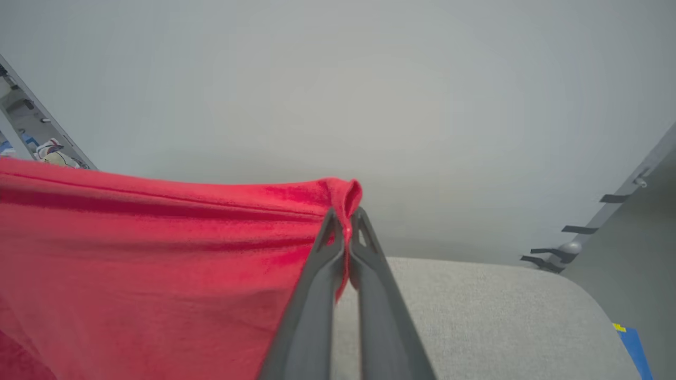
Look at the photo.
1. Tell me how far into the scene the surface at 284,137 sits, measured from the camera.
Somewhere near 19.3 inches.
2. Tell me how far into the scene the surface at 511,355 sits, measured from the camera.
Somewhere near 11.6 inches.
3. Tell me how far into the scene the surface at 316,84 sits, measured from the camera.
Somewhere near 16.2 inches.
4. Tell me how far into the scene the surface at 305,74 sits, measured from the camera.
Somewhere near 15.8 inches.
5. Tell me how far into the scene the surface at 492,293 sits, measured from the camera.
Somewhere near 13.8 inches.
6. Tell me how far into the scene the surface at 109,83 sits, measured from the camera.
Somewhere near 17.9 inches.
